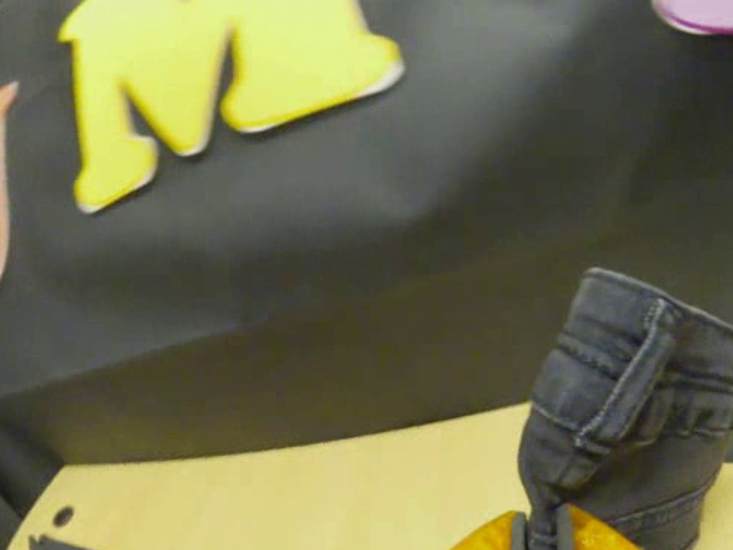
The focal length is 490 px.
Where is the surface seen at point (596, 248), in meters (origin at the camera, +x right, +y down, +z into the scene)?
(0.221, -0.033, 0.422)

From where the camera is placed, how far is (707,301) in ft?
1.385

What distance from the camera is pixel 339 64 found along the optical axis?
1.291 feet

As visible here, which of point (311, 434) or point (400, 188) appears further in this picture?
point (311, 434)

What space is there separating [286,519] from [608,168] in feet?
1.712

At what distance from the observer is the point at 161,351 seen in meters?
0.521

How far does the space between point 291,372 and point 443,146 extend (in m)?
0.308

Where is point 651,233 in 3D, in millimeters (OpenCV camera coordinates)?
(280, -54, 412)

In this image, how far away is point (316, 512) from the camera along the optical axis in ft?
1.460

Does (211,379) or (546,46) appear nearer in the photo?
(546,46)

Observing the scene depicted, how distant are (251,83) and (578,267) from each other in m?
0.381

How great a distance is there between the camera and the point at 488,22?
0.356 metres

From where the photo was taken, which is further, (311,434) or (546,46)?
(311,434)

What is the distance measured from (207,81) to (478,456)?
1.647ft

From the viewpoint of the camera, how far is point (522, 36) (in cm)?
35.4

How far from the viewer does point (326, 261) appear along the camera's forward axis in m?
0.457

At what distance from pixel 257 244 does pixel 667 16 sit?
0.461 metres

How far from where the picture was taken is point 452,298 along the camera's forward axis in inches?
18.01

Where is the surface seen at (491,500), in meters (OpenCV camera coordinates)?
(0.099, 0.229, 0.369)

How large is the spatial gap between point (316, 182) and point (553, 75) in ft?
0.775

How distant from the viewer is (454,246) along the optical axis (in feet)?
1.428
